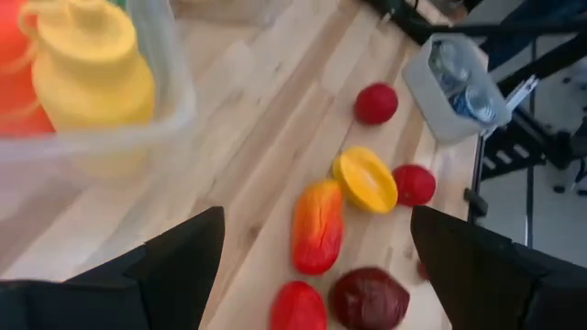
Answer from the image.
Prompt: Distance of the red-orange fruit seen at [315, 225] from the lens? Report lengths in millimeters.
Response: about 337 mm

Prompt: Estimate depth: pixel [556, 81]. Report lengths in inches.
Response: about 120.4 in

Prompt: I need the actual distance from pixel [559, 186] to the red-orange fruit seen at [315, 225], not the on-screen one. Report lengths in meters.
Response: about 2.958 m

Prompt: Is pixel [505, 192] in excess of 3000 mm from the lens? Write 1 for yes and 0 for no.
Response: 0

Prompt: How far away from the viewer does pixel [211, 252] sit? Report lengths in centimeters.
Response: about 9.2 cm

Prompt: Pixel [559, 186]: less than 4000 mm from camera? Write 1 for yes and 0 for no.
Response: 1

